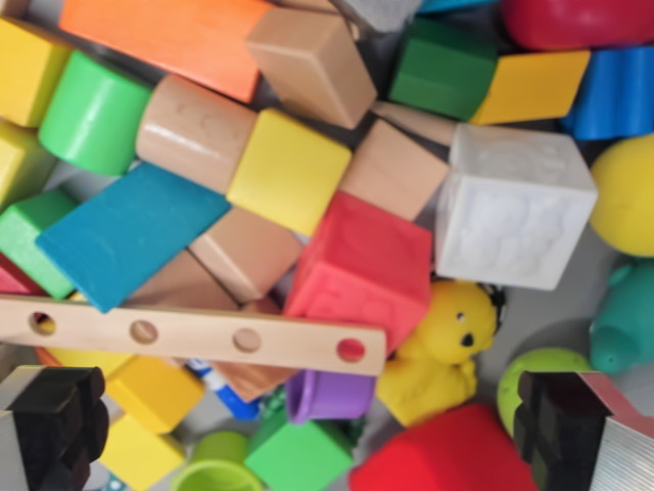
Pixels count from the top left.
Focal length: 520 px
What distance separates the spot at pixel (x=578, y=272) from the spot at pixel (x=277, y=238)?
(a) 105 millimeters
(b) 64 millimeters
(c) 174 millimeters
c
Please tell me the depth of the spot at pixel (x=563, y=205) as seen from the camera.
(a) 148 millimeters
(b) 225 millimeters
b
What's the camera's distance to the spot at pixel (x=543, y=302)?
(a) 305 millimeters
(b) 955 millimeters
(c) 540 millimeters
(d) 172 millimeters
a
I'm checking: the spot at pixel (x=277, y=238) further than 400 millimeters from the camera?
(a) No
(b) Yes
a
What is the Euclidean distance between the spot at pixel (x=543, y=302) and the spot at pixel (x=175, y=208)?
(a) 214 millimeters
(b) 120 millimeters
a
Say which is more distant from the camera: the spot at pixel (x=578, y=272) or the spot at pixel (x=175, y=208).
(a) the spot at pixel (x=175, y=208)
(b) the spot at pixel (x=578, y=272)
b
